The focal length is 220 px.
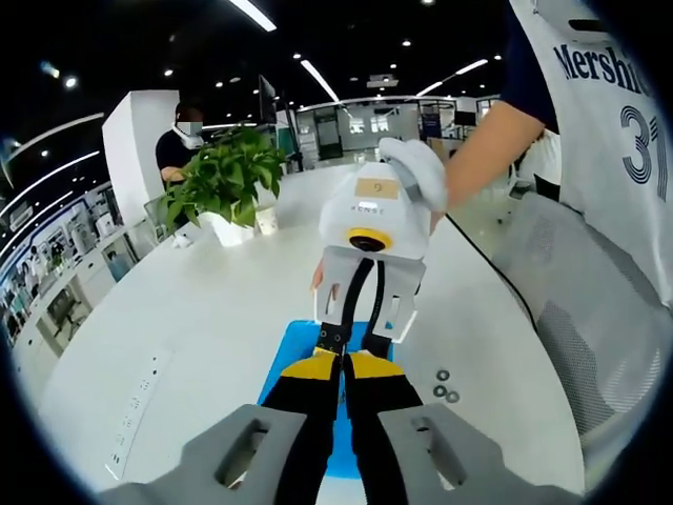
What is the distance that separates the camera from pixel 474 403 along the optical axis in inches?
6.52

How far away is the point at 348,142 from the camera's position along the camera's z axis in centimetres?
542.7

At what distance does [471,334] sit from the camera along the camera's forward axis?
0.247 meters

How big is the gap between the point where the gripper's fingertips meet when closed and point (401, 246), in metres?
0.075

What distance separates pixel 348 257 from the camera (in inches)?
7.10

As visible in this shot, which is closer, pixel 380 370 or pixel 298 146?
pixel 380 370

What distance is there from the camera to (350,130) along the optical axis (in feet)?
17.316

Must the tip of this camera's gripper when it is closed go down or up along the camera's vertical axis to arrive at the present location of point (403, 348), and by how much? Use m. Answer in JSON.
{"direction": "down", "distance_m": 0.060}

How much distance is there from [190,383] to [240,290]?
21.8cm

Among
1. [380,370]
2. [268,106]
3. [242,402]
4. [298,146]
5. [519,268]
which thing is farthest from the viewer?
[298,146]

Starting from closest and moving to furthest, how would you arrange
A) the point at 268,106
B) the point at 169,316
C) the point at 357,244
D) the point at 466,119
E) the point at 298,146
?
the point at 357,244 → the point at 169,316 → the point at 268,106 → the point at 298,146 → the point at 466,119

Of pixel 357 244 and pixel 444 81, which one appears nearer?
pixel 357 244

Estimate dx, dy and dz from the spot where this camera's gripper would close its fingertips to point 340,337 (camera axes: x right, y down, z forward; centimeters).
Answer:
(-0.4, 0.7, 5.2)

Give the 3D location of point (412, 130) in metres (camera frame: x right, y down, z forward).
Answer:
(1.909, -3.261, 5.008)

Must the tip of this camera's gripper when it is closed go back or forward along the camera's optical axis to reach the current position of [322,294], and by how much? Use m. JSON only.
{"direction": "forward", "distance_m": 0.067}

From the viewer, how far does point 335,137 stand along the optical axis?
5.402m

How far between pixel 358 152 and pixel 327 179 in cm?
487.7

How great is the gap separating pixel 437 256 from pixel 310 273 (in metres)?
0.257

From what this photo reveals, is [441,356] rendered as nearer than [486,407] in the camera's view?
No

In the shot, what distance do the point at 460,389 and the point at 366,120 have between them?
6.175 m

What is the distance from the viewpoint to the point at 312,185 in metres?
1.139

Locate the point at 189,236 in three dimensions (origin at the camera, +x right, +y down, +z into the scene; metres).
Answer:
(-0.648, -0.078, 0.796)

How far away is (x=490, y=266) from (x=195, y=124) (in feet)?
5.525

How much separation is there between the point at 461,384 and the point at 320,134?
6272 millimetres

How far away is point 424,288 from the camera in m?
0.344

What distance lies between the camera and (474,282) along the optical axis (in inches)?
12.98

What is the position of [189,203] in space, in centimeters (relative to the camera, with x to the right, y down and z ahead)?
(-38.2, -12.9, 46.0)
